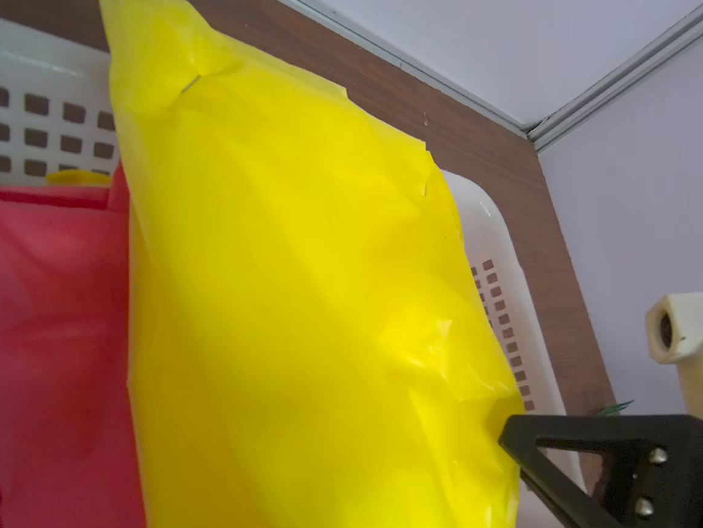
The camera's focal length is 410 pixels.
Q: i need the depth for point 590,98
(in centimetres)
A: 64.7 centimetres
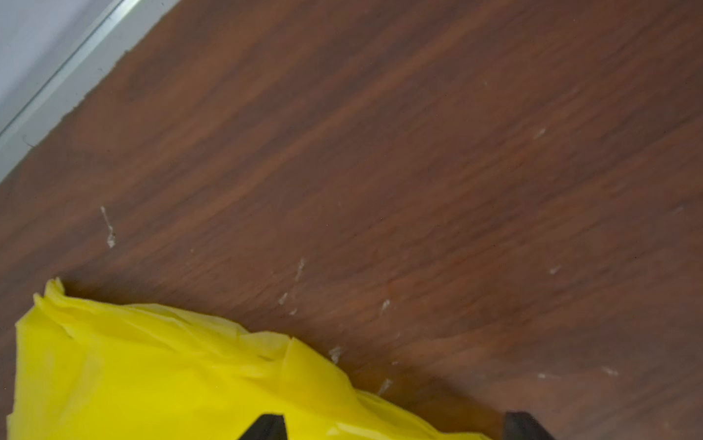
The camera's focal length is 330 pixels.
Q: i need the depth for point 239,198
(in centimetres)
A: 15.0 centimetres
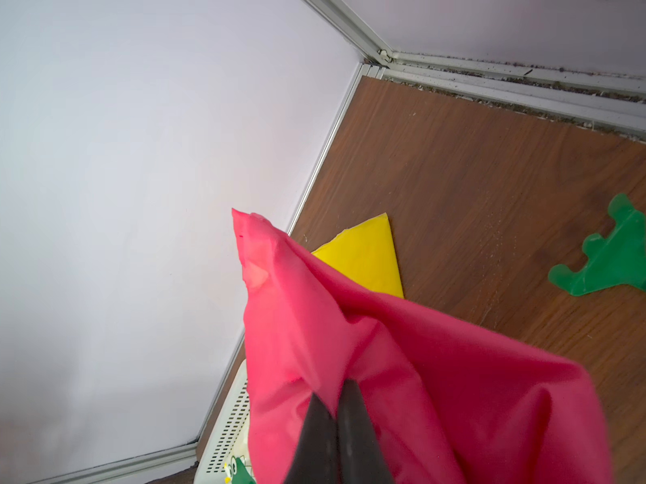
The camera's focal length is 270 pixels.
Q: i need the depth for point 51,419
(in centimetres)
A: 59.3 centimetres
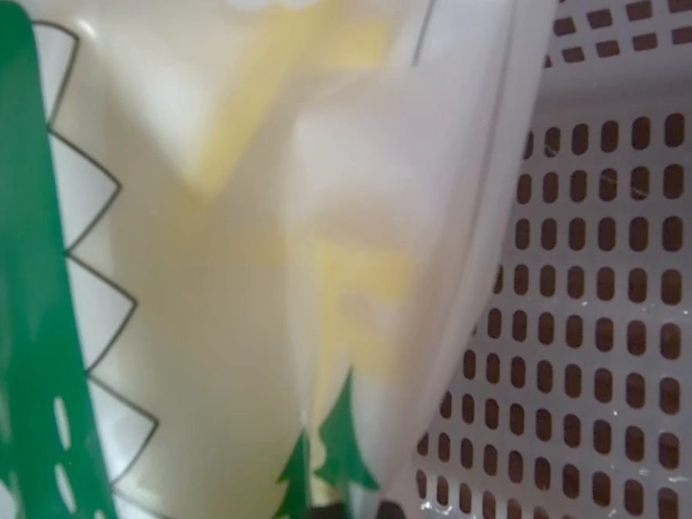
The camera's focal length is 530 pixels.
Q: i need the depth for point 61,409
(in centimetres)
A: 10.0 centimetres
